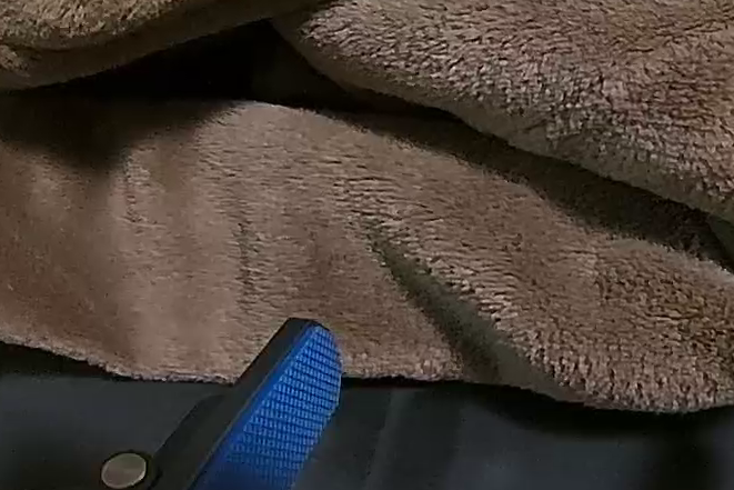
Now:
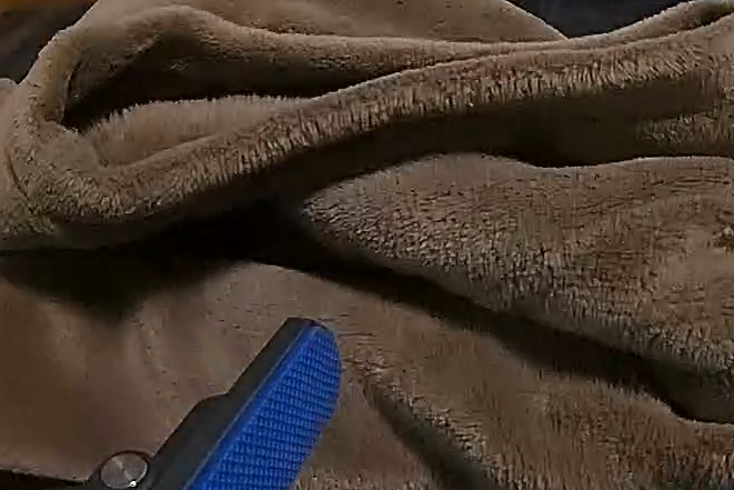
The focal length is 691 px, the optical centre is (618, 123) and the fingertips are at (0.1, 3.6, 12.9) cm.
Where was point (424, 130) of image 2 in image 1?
out of view
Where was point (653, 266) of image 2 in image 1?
out of view
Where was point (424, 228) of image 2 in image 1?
[454, 49]
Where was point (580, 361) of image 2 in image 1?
[634, 218]
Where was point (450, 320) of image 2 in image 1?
[479, 164]
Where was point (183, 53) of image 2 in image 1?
out of view
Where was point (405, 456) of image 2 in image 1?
[420, 327]
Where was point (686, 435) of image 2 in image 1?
out of view
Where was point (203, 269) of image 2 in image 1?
[196, 111]
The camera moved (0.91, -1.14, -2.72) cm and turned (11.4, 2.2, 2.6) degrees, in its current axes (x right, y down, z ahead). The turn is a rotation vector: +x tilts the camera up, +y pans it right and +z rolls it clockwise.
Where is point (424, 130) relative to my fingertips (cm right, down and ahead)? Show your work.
In image 1: out of view, so can't triangulate
Depth: about 14.9 cm
Right of the camera = (x - centre x) * depth / focal length = (424 - 618) * 14.9 / 691 = -4.2 cm
Down from the camera = (y - centre y) * depth / focal length = (130 - 123) * 14.9 / 691 = 0.2 cm
From the fingertips = (right, down, depth) - fingertips = (-4.2, 0.2, 14.9) - (0.1, 3.6, 12.9) = (-4.3, -3.4, 2.0) cm
If I closed now, would that point be between the fingertips? no
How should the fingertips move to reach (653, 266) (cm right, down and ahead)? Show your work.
In image 1: out of view, so can't triangulate
Depth: about 14.1 cm
Right of the camera = (x - centre x) * depth / focal length = (653 - 618) * 14.1 / 691 = 0.7 cm
Down from the camera = (y - centre y) * depth / focal length = (266 - 123) * 14.1 / 691 = 2.9 cm
From the fingertips = (right, down, depth) - fingertips = (0.7, 2.9, 14.1) - (0.1, 3.6, 12.9) = (0.6, -0.7, 1.2) cm
If I closed now, would that point be between the fingertips? maybe
